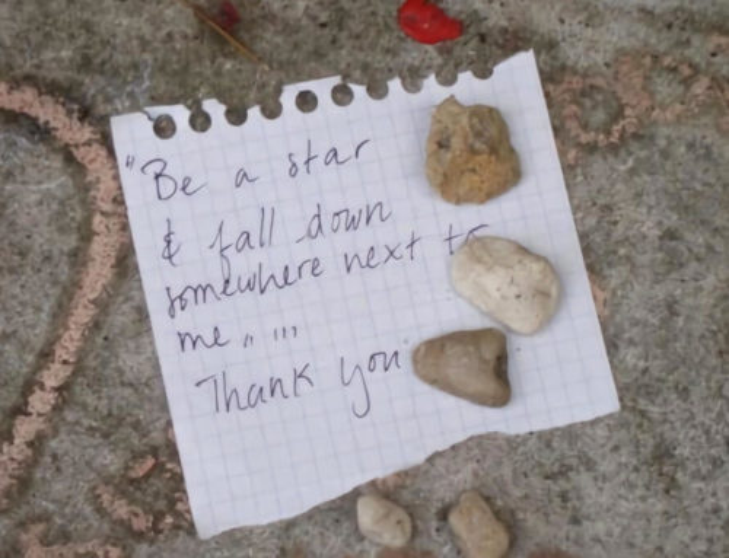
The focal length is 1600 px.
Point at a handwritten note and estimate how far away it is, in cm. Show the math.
Location: (340, 289)
Endpoints: (156, 341), (572, 228)
Apparent span = √((572 − 156)² + (341 − 228)²) = 431 px
Physical span ≈ 10.3 cm
Distance from the camera = focal length × physical span ÷ apparent span = 1600 × 10.3 ÷ 431 = 38.2 cm
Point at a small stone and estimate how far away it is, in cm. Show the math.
Location: (470, 153)
Endpoints: (449, 96), (486, 200)
Apparent span = √((486 − 449)² + (200 − 96)²) = 110 px
Physical span ≈ 2.6 cm
Distance from the camera = focal length × physical span ÷ apparent span = 1600 × 2.6 ÷ 110 = 37.8 cm
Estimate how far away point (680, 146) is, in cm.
38.6
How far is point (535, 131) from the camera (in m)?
0.385
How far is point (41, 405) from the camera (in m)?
0.381
